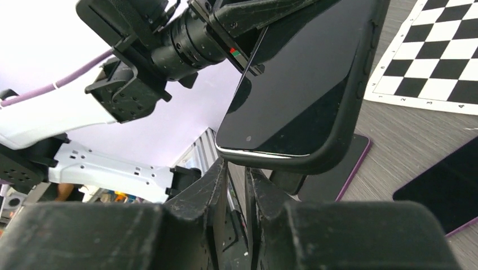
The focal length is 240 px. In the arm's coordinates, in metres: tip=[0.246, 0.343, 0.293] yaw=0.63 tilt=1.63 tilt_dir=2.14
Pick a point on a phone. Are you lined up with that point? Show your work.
Phone: pixel (293, 84)
Where the gripper would land if lowered vertically: (386, 267)
Offset right in the picture ≈ 0.057 m, after correcting for the viewing angle (in raw pixels, the point is left of the landing spot)
Offset up in the picture ≈ 0.004 m
Picture right, in the arm's axes = (cos(yaw), sin(yaw)) = (cos(0.63), sin(0.63)) = (0.808, 0.589)
Picture up, in the arm's axes = (-sin(yaw), cos(yaw)) = (-0.589, 0.808)
Move = offset right · picture right + offset up · picture up = 0.057 · (0.808, 0.589) + 0.004 · (-0.589, 0.808) = (0.044, 0.037) m
Goal = tip + move = (0.246, 0.343) + (0.044, 0.037) = (0.290, 0.380) m
Distance to move = √(0.044² + 0.037²) = 0.057 m
Lined up (within 0.02 m)? 0.057 ≥ 0.02, so no
